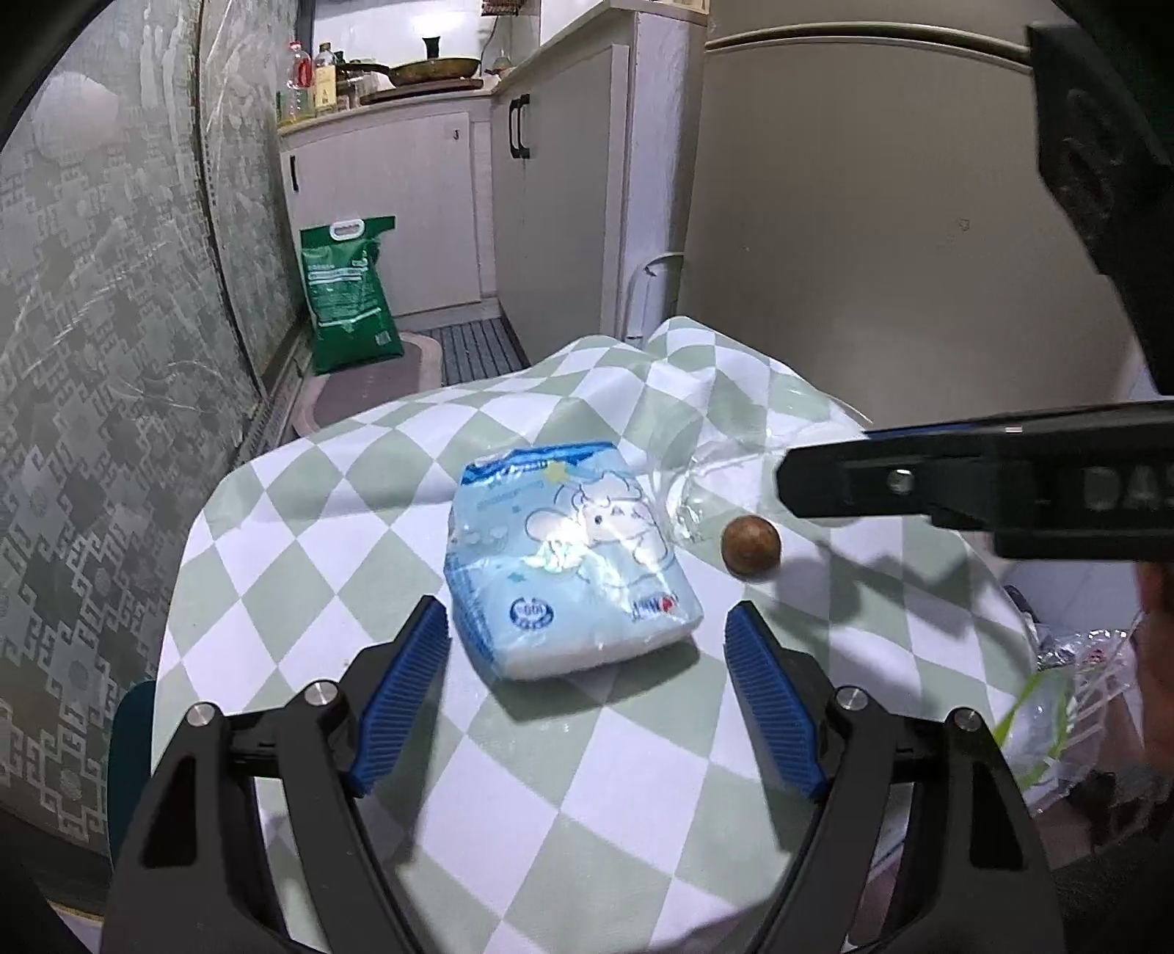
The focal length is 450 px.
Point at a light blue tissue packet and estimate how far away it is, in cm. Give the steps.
Position in the image: (564, 574)
Edges: (448, 584), (662, 531)
Size in pixels = sqrt((662 - 448)^2 + (584 - 531)^2) = 220 px
Actual size: about 6.3 cm
Depth = focal length * actual size / size in pixels = 450 * 6.3 / 220 = 12.9 cm
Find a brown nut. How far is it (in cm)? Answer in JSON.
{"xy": [752, 548], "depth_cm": 13.3}
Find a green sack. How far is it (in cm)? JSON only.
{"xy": [340, 253], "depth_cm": 96.2}
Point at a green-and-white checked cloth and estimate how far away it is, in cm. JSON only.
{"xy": [593, 813], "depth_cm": 8.1}
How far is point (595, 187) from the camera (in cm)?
42.6
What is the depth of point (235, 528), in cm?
13.2
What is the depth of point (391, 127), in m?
0.815
